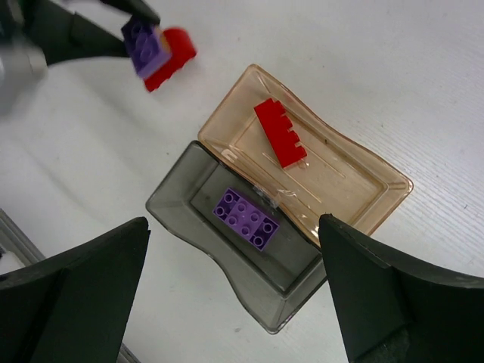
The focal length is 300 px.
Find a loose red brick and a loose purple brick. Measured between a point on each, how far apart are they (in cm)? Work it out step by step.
Loose red brick: pixel (281, 134), depth ≈ 27.0 cm
Loose purple brick: pixel (246, 219), depth ≈ 28.9 cm
Gap across the image ≈ 8.5 cm
Depth gap = 28.9 − 27.0 = 1.9 cm
Straight-line distance = √(gap across the image² + depth gap²) = √(8.5² + 1.9²) = 8.7 cm
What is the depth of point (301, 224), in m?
0.240
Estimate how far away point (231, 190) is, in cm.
29.5
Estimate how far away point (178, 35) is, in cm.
27.3
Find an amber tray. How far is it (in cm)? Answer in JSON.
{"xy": [393, 181], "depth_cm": 24.1}
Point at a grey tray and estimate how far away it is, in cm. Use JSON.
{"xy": [170, 200], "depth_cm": 30.4}
